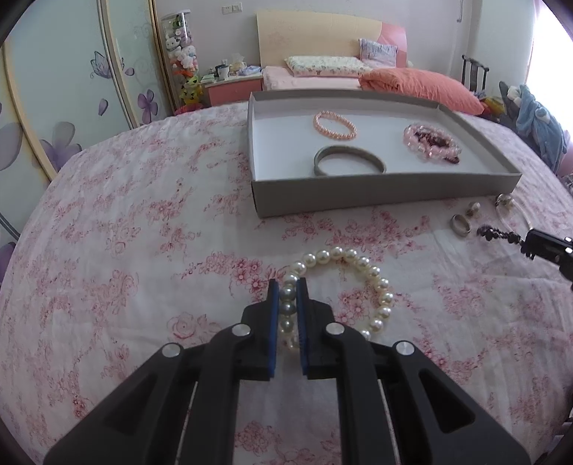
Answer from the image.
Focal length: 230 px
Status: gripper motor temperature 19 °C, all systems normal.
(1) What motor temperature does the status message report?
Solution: 19 °C
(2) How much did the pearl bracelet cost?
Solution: Can't tell from the photo.
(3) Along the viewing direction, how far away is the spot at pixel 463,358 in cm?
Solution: 9.4 cm.
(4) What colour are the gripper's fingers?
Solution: The gripper's fingers are black.
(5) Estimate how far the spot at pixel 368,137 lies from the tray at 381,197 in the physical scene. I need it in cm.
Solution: 11.9 cm.
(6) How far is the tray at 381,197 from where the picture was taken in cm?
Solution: 16.6 cm.
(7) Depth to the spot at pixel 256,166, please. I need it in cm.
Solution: 20.6 cm.
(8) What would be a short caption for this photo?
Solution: Robot gripper over a beaded bracelet
